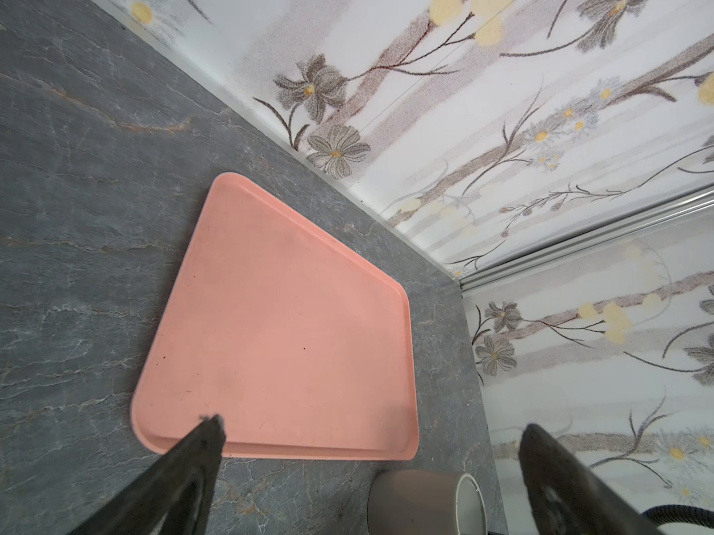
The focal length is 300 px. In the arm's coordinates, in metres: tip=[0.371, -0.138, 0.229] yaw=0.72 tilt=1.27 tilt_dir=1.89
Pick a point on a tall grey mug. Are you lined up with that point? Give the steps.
Tall grey mug: pixel (424, 502)
Where the gripper would land if it went straight down: (120, 467)
Offset right in the picture ≈ 0.270 m
Offset up in the picture ≈ -0.026 m
Picture right, in the arm's axes = (cos(yaw), sin(yaw)) = (cos(0.72), sin(0.72)) = (0.752, 0.659)
Picture up, in the arm's axes = (-sin(yaw), cos(yaw)) = (-0.659, 0.752)
Move = offset right × picture right + offset up × picture up = 0.270 × (0.752, 0.659) + (-0.026) × (-0.659, 0.752) = (0.220, 0.158) m
Goal = tip + move = (0.371, -0.138) + (0.220, 0.158) = (0.591, 0.020) m
Length of the move = √(0.220² + 0.158²) = 0.271 m
Lined up (within 0.02 m)? 0.271 ≥ 0.02, so no
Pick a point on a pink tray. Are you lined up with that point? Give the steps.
Pink tray: pixel (281, 346)
Where the gripper would land if it went straight down: (120, 467)
Offset right in the picture ≈ 0.108 m
Offset up in the picture ≈ 0.109 m
Picture right, in the arm's axes = (cos(yaw), sin(yaw)) = (cos(0.72), sin(0.72)) = (0.752, 0.659)
Picture up, in the arm's axes = (-sin(yaw), cos(yaw)) = (-0.659, 0.752)
Move = offset right × picture right + offset up × picture up = 0.108 × (0.752, 0.659) + 0.109 × (-0.659, 0.752) = (0.009, 0.153) m
Goal = tip + move = (0.371, -0.138) + (0.009, 0.153) = (0.380, 0.015) m
Length of the move = √(0.009² + 0.153²) = 0.153 m
Lined up (within 0.02 m)? 0.153 ≥ 0.02, so no
